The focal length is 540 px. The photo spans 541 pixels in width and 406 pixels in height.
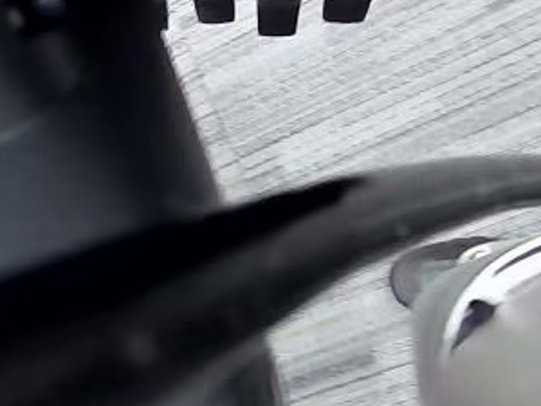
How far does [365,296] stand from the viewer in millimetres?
604

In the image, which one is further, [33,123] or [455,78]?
[455,78]

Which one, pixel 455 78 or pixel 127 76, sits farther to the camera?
pixel 455 78

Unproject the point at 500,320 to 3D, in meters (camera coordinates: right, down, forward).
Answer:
(0.051, 0.025, 0.132)

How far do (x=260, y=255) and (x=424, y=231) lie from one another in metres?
0.055

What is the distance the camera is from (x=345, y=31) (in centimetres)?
60.0

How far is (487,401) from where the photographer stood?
11.6 cm

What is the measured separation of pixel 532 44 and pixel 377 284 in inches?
11.47

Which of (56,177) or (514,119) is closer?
(56,177)

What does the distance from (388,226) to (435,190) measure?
0.082 feet

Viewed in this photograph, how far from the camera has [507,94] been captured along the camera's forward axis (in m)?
0.569

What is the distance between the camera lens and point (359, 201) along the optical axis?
3.60 inches

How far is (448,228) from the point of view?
12.2 cm

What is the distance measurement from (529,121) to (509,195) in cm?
44.3

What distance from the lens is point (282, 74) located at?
0.615 metres

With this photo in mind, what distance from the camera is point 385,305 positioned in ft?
1.968

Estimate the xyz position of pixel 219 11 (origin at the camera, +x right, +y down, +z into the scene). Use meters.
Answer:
(-0.015, -0.055, 0.150)

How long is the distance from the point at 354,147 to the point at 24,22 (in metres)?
0.573

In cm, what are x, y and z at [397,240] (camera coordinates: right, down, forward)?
(2.2, 0.6, 9.9)

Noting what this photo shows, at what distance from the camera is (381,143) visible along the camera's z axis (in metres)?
0.595

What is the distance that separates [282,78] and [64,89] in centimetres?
58.7
